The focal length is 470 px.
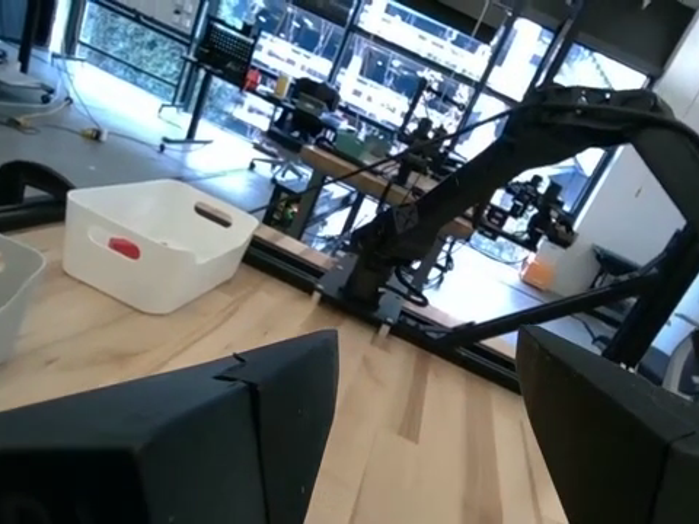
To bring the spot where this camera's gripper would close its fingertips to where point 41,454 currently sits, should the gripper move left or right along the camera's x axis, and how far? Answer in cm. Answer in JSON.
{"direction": "left", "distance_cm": 4.2}

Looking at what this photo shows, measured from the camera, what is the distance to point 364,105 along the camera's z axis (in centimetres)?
401.1

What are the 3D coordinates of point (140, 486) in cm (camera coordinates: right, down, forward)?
(-1.6, 1.7, 3.7)

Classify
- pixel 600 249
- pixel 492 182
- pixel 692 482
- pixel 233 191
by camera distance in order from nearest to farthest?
pixel 692 482
pixel 492 182
pixel 233 191
pixel 600 249

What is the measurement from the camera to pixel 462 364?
2.170 feet

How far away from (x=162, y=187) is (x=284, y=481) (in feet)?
2.03

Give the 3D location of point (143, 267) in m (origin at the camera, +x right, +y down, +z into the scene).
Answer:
(-0.200, 0.005, 0.475)

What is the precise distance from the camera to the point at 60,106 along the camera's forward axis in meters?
3.66

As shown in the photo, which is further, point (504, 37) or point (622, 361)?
point (504, 37)

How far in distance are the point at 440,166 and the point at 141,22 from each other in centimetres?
338.1

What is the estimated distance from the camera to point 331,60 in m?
4.04

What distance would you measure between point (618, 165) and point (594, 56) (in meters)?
1.01

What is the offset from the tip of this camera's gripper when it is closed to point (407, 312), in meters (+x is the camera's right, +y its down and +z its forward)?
(0.070, 0.056, 0.601)

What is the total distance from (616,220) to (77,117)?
4687mm

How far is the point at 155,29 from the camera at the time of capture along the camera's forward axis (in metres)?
4.29

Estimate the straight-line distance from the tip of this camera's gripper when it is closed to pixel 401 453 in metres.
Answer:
0.38

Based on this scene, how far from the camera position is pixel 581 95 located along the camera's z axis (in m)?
0.43

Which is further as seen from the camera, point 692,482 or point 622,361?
point 622,361

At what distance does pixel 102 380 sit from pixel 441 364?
42.0cm

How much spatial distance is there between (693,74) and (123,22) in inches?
196.45

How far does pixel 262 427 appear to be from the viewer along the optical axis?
2.56 inches

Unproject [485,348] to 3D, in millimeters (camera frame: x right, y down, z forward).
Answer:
(206, 131, 698)

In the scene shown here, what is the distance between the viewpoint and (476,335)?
65.6cm

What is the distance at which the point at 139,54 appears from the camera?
14.448ft

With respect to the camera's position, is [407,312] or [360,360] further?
[407,312]

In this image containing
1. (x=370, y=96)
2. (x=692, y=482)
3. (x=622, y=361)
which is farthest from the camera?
(x=370, y=96)

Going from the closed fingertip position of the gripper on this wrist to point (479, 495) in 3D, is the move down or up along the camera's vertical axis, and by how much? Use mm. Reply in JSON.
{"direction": "down", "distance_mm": 200}
